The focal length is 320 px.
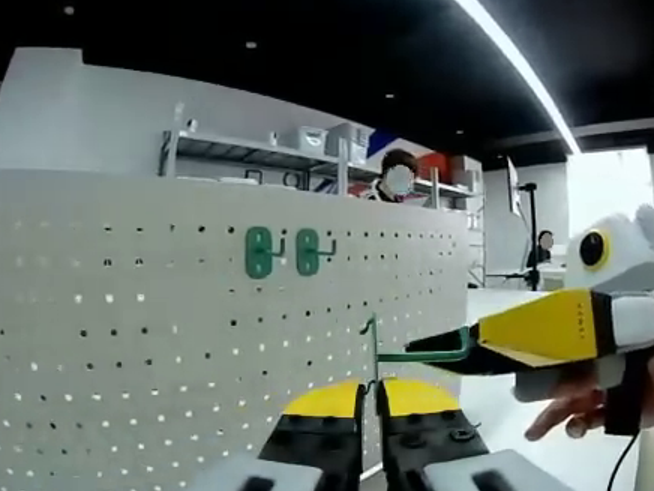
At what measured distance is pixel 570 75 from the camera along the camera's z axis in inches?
94.18

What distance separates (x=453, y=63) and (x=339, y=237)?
10.351ft

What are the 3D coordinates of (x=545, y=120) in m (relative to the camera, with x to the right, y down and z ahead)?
(3.125, -1.813, 3.552)

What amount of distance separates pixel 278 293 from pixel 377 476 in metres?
0.31

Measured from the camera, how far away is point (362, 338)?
34.8 cm

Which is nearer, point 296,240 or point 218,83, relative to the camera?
point 296,240

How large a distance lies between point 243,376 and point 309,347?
74 mm

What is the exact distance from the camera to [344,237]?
33.1 cm

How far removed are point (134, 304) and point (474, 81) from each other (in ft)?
12.12

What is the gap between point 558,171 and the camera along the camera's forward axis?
437.4 centimetres

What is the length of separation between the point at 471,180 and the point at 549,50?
242.3cm

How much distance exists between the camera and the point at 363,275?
0.35m

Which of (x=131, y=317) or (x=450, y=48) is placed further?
(x=450, y=48)

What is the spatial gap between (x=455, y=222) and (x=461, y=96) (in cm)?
352.8

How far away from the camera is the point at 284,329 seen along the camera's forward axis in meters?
0.29

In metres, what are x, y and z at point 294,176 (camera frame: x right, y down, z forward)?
(-0.342, -0.710, 3.239)

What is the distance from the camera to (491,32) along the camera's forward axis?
1.72 m

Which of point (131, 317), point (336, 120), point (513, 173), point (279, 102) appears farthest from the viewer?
point (336, 120)

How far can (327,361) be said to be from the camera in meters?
0.32

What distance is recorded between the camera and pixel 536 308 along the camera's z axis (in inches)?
3.97

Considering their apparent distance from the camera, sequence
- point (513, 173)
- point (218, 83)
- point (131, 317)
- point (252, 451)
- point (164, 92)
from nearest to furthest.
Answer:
point (131, 317) → point (252, 451) → point (513, 173) → point (164, 92) → point (218, 83)

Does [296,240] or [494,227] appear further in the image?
[494,227]

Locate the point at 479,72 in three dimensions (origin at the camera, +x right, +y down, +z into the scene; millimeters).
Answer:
(1561, -1828, 2710)
